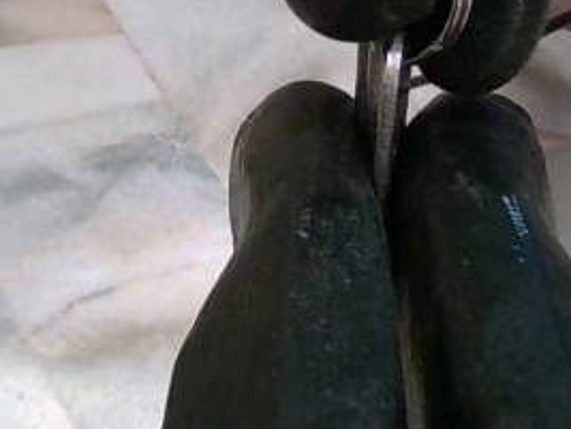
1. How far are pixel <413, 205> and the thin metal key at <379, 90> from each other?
The 3D distance between pixel <413, 205> and the thin metal key at <379, 90> comes to 1.2 cm.
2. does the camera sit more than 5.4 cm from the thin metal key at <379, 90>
yes
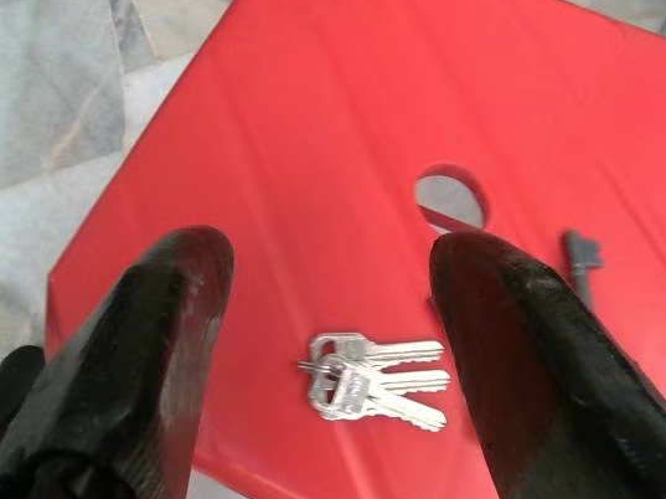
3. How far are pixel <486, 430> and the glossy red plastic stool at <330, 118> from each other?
The 3D distance between pixel <486, 430> and the glossy red plastic stool at <330, 118> comes to 15.5 cm.
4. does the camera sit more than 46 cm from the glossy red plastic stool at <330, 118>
no
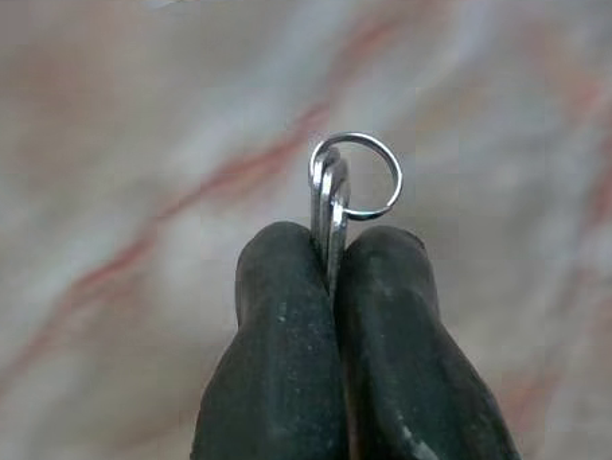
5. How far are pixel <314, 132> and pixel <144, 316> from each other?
The 3D distance between pixel <314, 132> and pixel <144, 316> comes to 8.3 cm.
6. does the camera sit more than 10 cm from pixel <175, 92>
yes
